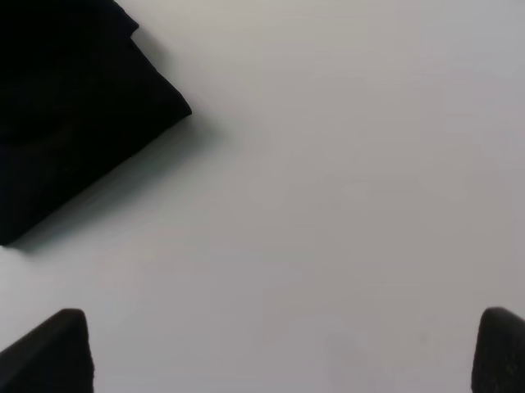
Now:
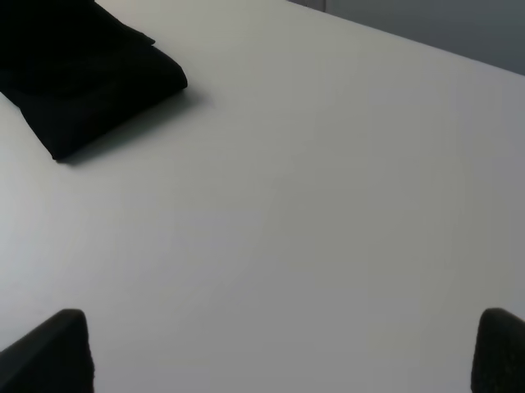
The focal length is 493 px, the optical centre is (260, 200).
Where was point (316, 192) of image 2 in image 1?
[400, 341]
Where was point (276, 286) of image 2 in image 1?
out of view
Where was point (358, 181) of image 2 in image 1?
[470, 325]
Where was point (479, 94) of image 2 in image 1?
out of view
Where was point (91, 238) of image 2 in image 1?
out of view
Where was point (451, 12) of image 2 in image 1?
out of view
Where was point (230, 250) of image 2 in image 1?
out of view
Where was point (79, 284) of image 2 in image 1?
out of view
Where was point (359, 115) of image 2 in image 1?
[481, 191]
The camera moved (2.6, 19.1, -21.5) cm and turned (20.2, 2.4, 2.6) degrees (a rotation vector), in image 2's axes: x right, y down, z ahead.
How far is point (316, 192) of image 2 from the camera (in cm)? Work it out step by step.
In image 1: (400, 341)
Lens distortion: small
With the camera's turn undone = (400, 341) rotated by (-20.2, -2.4, -2.6) degrees = (413, 549)
Disparity in y = 549 − 192 = 357 px
Pixels from centre = 549 − 200 = 349 px
Depth = (focal length × move down − pixels from centre × move ahead) / disparity = (493 × 19.1 − 349 × (-21.5)) / 357 = (9416.3 − (-7503.5)) / 357 = 16919.8 / 357 = 47.4 cm
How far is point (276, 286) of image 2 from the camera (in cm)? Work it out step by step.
In image 1: out of view, so can't triangulate
Depth by eye ≈ 40.9 cm
